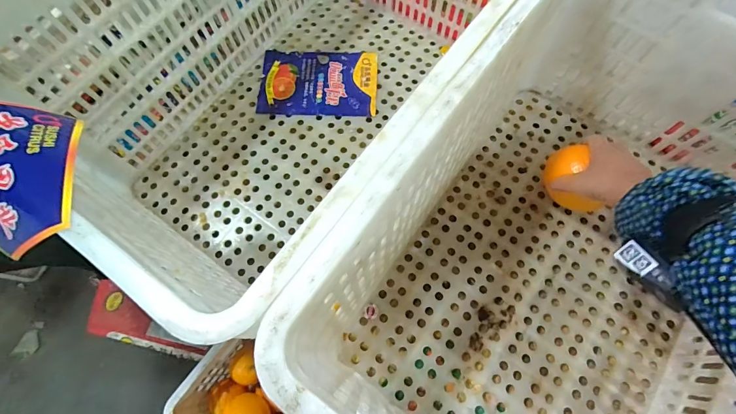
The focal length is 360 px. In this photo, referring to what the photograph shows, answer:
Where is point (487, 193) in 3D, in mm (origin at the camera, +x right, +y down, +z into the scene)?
(194, -22, 588)

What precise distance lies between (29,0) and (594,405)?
80.6 cm

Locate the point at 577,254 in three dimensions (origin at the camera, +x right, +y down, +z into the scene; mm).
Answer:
(320, 73, 555)

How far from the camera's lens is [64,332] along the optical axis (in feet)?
4.20

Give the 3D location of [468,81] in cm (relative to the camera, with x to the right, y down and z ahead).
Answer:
(8.2, -10.3, 29.8)

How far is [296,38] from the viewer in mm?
711

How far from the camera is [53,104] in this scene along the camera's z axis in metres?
0.45

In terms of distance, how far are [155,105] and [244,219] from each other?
219 mm

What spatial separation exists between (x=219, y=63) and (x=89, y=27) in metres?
0.21

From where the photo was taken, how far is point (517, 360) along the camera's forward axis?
49.9 cm

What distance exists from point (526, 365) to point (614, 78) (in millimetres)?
456

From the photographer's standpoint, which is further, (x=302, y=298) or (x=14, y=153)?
(x=14, y=153)

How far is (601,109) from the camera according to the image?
619 millimetres

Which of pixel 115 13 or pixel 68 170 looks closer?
pixel 68 170

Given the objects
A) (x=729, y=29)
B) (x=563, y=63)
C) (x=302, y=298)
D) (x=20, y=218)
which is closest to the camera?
(x=302, y=298)

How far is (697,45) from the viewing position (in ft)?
1.53

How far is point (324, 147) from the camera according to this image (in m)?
0.62

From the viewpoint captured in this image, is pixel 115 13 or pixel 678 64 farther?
pixel 678 64

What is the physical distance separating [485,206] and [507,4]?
31.7 centimetres

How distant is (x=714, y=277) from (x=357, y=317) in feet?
1.25

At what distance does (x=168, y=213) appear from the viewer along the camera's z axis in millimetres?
579

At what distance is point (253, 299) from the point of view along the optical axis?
237 mm

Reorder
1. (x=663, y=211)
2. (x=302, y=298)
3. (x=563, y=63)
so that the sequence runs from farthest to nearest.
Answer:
(x=563, y=63), (x=663, y=211), (x=302, y=298)
